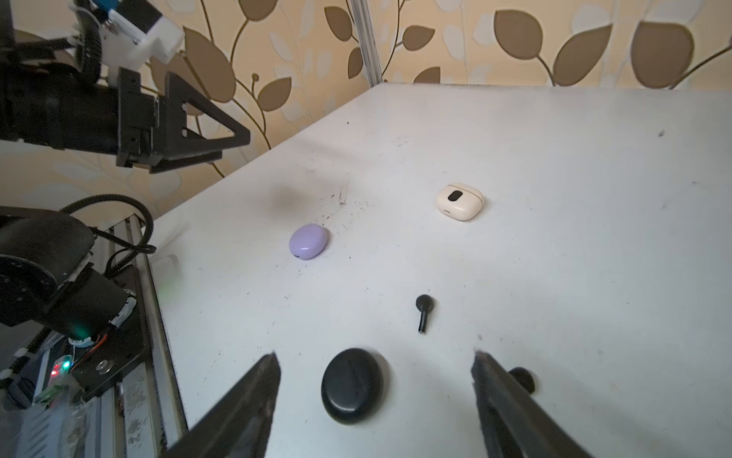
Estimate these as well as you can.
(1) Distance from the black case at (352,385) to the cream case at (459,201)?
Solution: approximately 20.9 centimeters
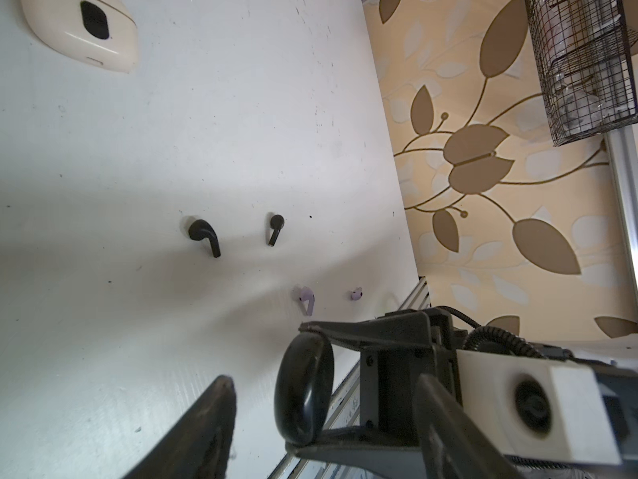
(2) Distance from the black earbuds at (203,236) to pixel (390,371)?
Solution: approximately 17.0 centimeters
